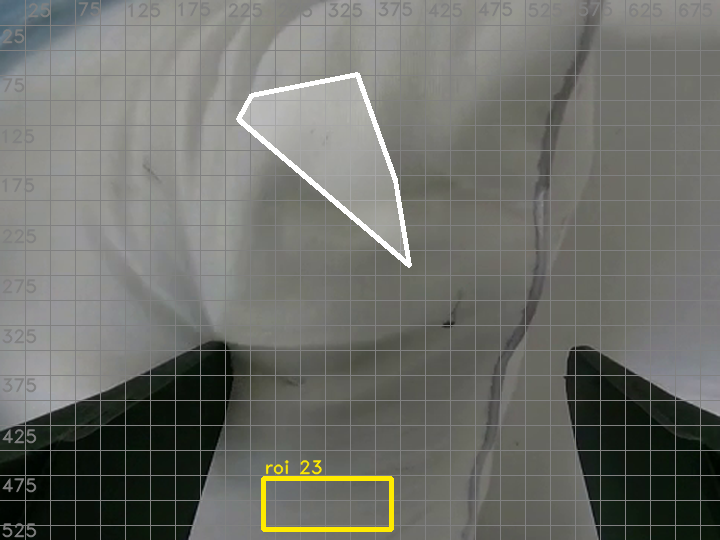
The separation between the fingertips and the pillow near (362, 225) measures 3.7 centimetres.
